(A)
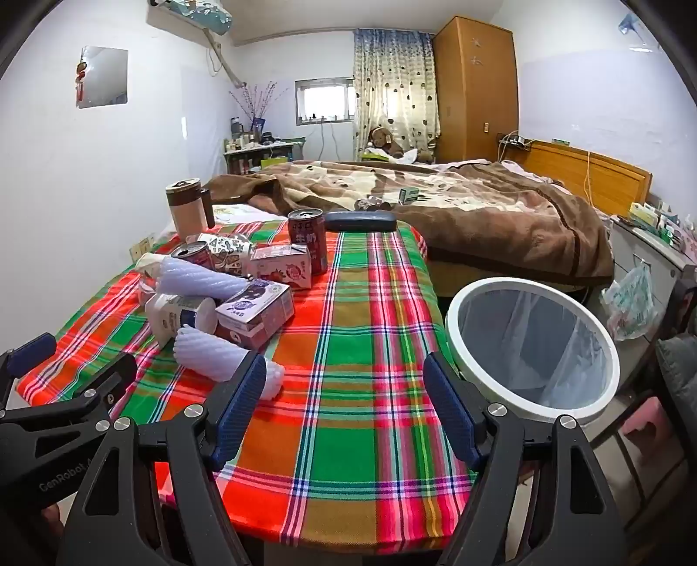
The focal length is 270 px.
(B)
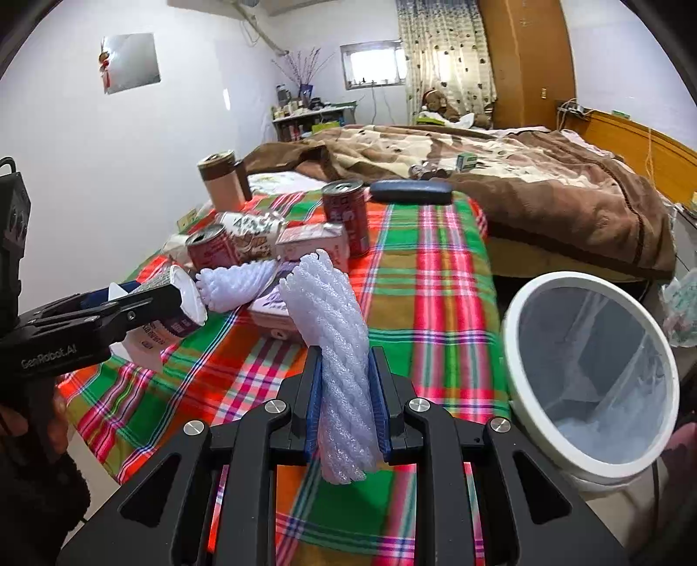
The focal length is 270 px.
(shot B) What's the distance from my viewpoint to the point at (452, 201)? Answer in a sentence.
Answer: It's about 409mm away.
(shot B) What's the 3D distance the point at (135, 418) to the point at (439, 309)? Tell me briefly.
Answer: ~301mm
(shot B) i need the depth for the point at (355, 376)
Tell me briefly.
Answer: Looks like 97mm.
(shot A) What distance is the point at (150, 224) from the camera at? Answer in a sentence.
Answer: The depth is 1325mm.
